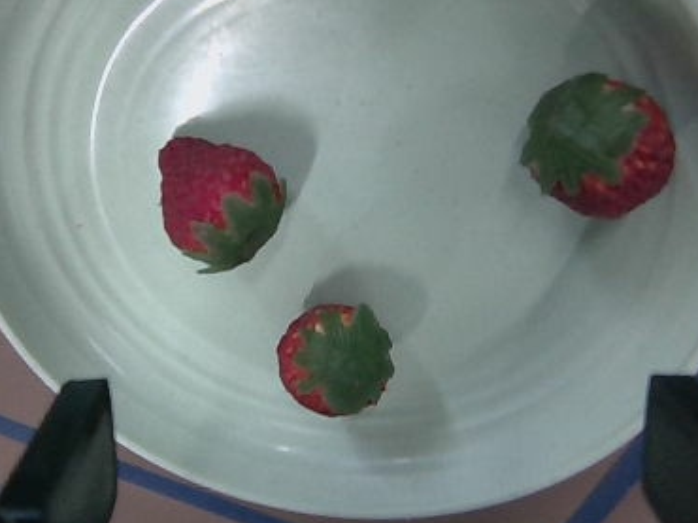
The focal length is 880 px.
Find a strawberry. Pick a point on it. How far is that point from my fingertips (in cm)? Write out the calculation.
Where the fingertips would meet: at (376, 393), depth: about 15.9 cm
Strawberry: at (597, 151), depth: about 18.6 cm
Forward = object depth - fingertip depth = 18.6 - 15.9 = 2.7 cm
Right of the fingertips: about 4.8 cm
Down from the fingertips: about -4.4 cm
Distance = sqrt(forward^2 + right^2 + down^2) = sqrt(2.7^2 + 4.8^2 + (-4.4)^2) = 7.0 cm
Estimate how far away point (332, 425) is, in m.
0.266
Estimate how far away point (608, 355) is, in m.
0.233
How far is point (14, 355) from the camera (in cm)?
28.9
